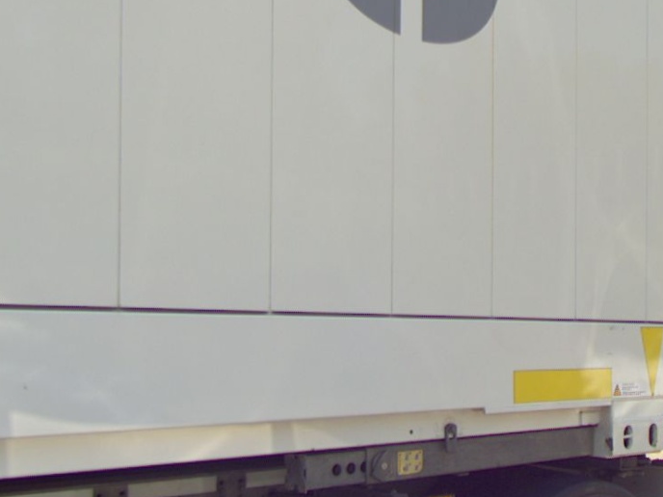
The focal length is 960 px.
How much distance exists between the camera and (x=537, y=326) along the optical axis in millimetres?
3036

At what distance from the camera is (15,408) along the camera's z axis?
205 centimetres

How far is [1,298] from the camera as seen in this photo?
80.9 inches

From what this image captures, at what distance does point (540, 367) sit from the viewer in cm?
303

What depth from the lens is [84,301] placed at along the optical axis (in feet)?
7.12

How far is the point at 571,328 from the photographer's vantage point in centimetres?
315

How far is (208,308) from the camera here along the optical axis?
2331 mm
